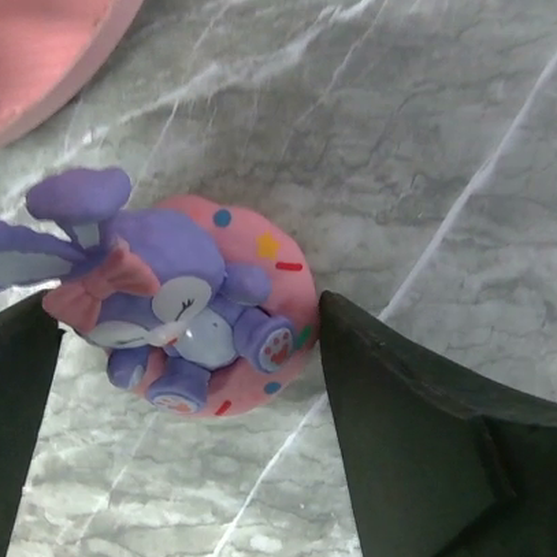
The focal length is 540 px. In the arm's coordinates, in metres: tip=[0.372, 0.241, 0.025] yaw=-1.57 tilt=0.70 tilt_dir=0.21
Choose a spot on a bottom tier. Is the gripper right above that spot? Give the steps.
Bottom tier: pixel (45, 8)
Spot straight below the gripper: (186, 305)
Gap right in the image ≈ -0.028 m
Gap up in the image ≈ 0.074 m
Image right, in the arm's axes = (cos(yaw), sin(yaw)) = (cos(-1.57), sin(-1.57)) = (0.001, -1.000)
Image up, in the arm's axes = (-sin(yaw), cos(yaw)) = (1.000, 0.001)
Move = gap right × image right + gap up × image up = -0.028 × (0.001, -1.000) + 0.074 × (1.000, 0.001) = (0.074, 0.028) m
New position = tip + move = (0.372, 0.241) + (0.074, 0.028) = (0.446, 0.269) m
Length of the move = √(0.074² + 0.028²) = 0.079 m
Lined up (within 0.02 m)? 0.079 ≥ 0.02, so no
